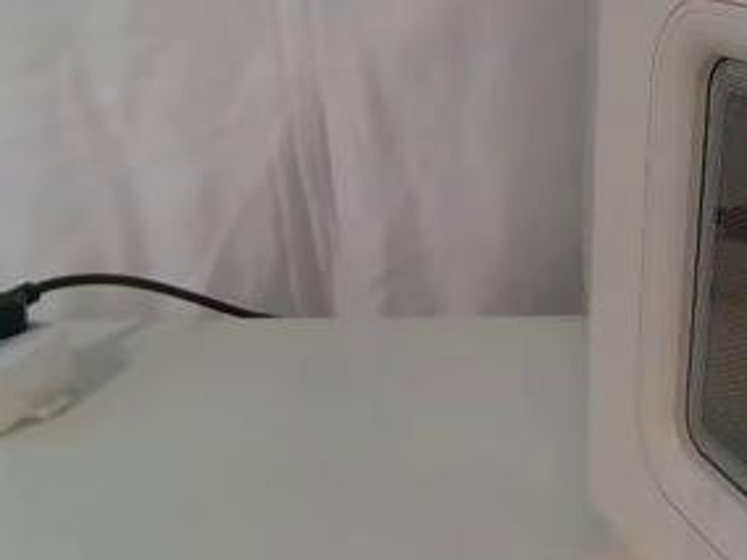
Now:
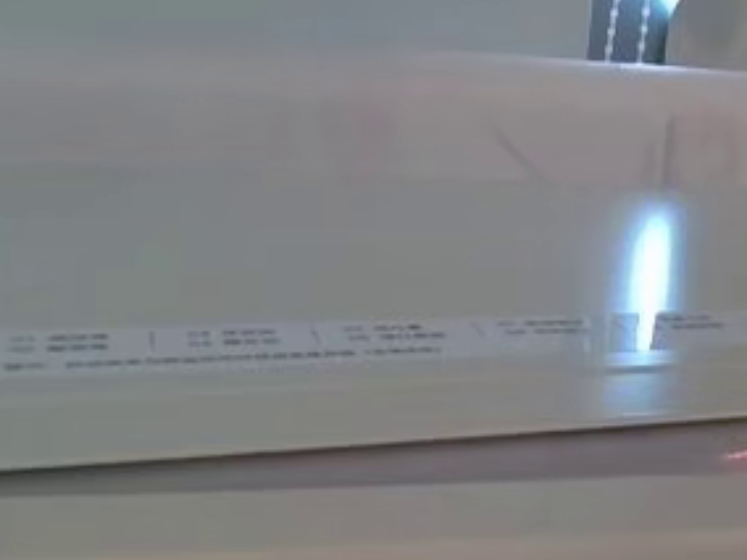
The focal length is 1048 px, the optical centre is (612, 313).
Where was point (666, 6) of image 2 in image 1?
out of view
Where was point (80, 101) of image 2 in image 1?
out of view
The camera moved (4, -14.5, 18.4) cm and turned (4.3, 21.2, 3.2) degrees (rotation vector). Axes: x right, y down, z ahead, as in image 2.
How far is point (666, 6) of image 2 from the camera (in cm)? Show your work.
Same point in image 1: out of view, so can't triangulate
Estimated depth ≈ 77.6 cm
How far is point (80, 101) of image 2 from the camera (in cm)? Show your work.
Same point in image 1: out of view, so can't triangulate
Estimated depth ≈ 42.0 cm
